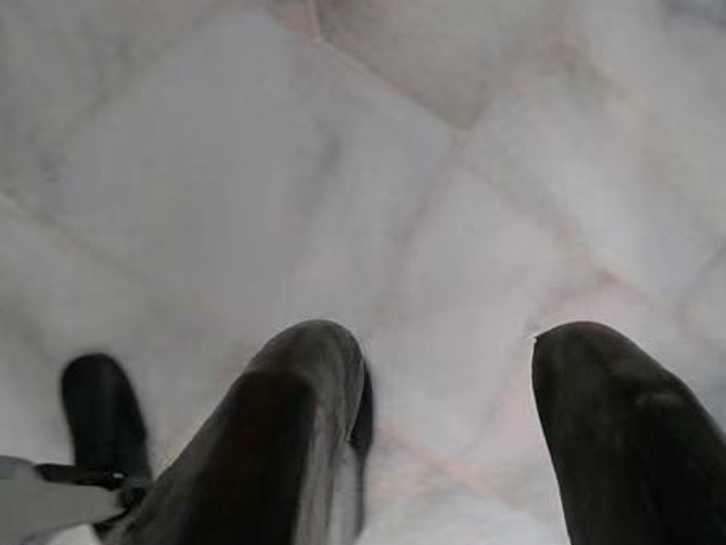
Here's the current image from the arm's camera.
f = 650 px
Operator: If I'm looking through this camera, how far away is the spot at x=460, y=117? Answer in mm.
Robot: 623 mm
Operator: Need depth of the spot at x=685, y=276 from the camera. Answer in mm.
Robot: 617 mm
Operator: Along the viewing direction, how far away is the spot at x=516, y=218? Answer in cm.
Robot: 62.2 cm
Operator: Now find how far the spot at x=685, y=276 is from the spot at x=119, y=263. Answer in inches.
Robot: 21.8 in
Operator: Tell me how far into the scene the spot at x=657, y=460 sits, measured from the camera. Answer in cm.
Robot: 6.1 cm
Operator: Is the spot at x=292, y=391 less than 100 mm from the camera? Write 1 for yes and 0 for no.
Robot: 1
